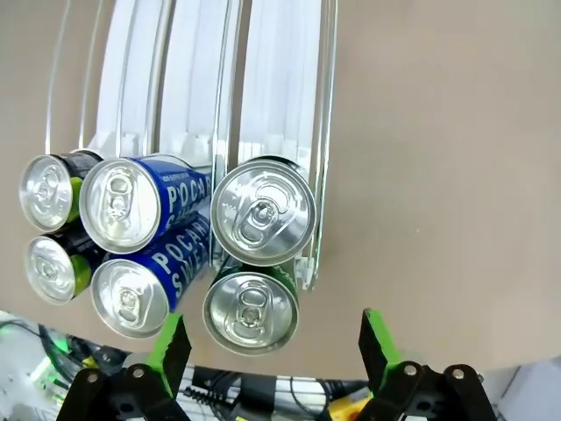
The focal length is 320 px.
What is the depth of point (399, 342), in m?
0.324
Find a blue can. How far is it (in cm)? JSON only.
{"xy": [135, 199], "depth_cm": 15.3}
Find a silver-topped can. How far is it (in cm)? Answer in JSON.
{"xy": [264, 205], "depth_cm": 15.1}
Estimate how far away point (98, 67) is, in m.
0.269
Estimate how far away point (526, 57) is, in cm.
25.5
